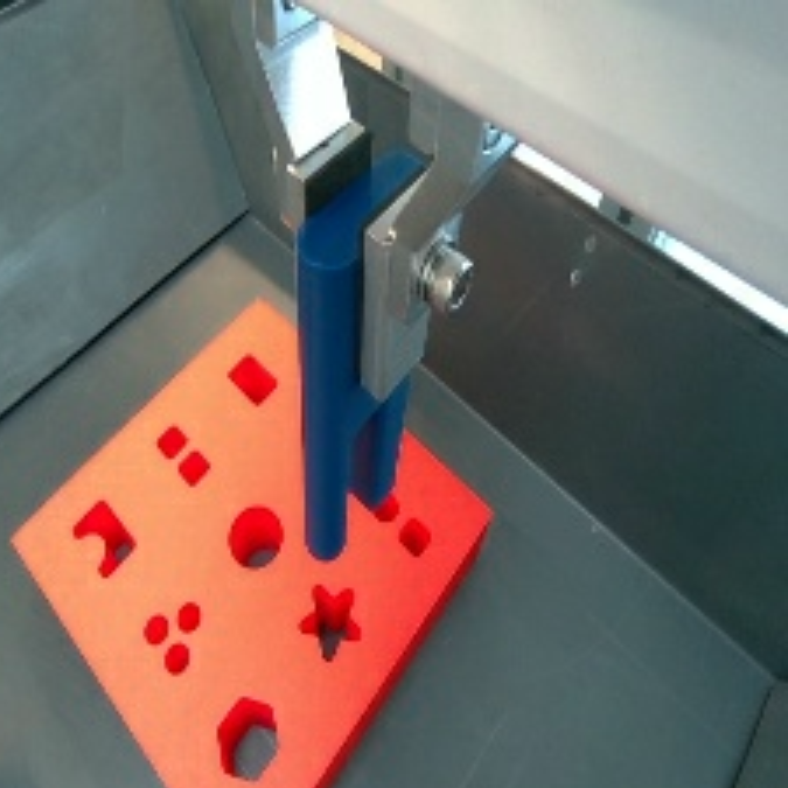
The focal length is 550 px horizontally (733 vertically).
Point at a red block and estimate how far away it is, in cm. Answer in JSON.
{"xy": [225, 579], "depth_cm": 34.6}
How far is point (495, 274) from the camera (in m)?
0.41
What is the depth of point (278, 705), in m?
0.31
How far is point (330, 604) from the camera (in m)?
0.35
